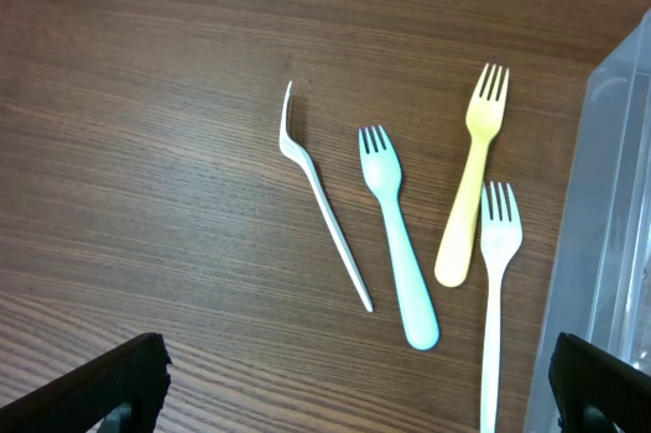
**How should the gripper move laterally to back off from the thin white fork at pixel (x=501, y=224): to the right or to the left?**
left

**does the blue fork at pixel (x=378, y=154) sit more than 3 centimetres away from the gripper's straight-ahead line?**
no

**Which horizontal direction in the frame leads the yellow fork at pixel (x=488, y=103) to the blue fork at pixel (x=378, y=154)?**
left

